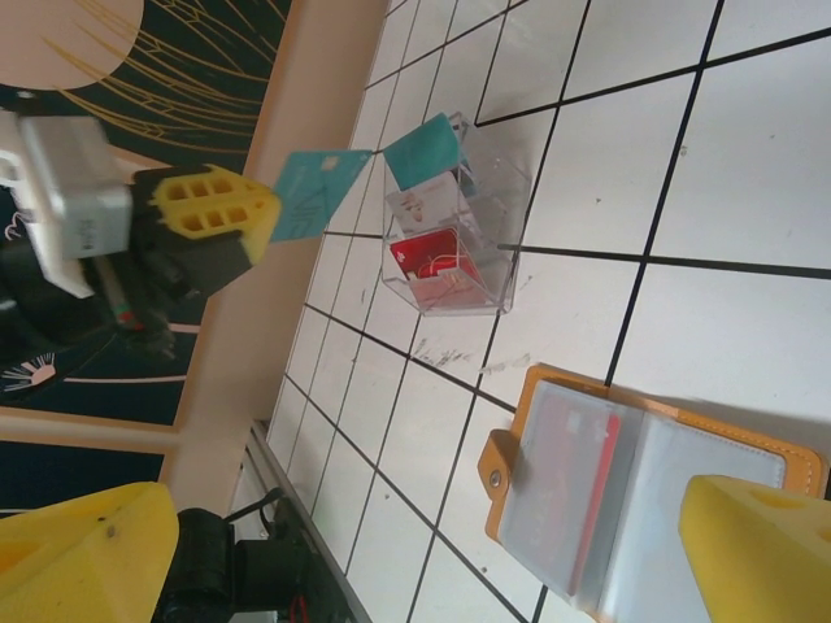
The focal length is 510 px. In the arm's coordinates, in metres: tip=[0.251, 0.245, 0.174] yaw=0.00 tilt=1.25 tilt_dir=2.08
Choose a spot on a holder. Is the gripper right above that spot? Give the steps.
Holder: at (457, 195)
Spot straight below the gripper: (828, 545)
Gap right in the image: about -0.111 m
Gap up in the image: about 0.212 m
Image right, in the arm's axes = (cos(yaw), sin(yaw)) = (cos(0.00), sin(0.00)) = (1.000, 0.000)
Image up, in the arm's axes = (-sin(yaw), cos(yaw)) = (0.000, 1.000)
Move = gap right * image right + gap up * image up = -0.111 * (1.000, 0.000) + 0.212 * (0.000, 1.000) = (-0.111, 0.212) m
Target = tip + move = (0.251, 0.245) + (-0.111, 0.212) = (0.140, 0.457) m
Distance to move = sqrt((-0.111)^2 + 0.212^2) = 0.239 m
Lined up (within 0.02 m)? 0.239 >= 0.02, so no
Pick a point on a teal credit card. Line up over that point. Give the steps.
Teal credit card: at (316, 181)
Spot straight below the gripper: (828, 545)
Gap right in the image: about -0.129 m
Gap up in the image: about 0.194 m
Image right, in the arm's axes = (cos(yaw), sin(yaw)) = (cos(0.00), sin(0.00)) = (1.000, 0.000)
Image up, in the arm's axes = (-sin(yaw), cos(yaw)) = (0.000, 1.000)
Move = gap right * image right + gap up * image up = -0.129 * (1.000, 0.000) + 0.194 * (0.000, 1.000) = (-0.129, 0.194) m
Target = tip + move = (0.251, 0.245) + (-0.129, 0.194) = (0.122, 0.439) m
Distance to move = sqrt((-0.129)^2 + 0.194^2) = 0.233 m
Lined up before the move (within 0.02 m)? 0.233 >= 0.02, so no
